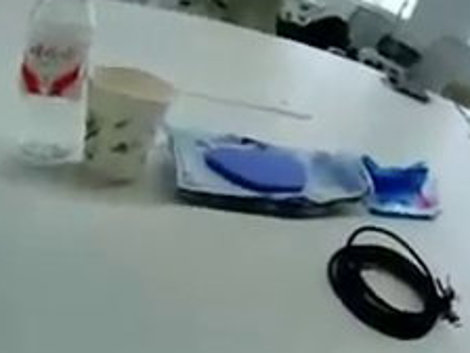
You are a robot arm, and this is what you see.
Input: Looking at the picture, what's the actual width of the paper cup, in inches? Tell me briefly.
Output: Close to 2.2 inches.
